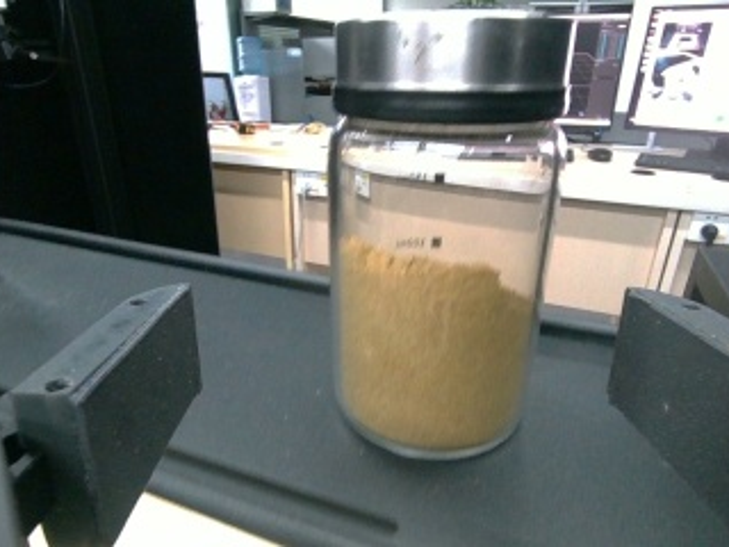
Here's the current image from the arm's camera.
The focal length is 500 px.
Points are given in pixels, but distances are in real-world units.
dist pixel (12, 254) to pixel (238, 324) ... 6.2 inches
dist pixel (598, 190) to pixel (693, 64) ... 31.5 inches
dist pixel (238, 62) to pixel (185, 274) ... 153.3 inches
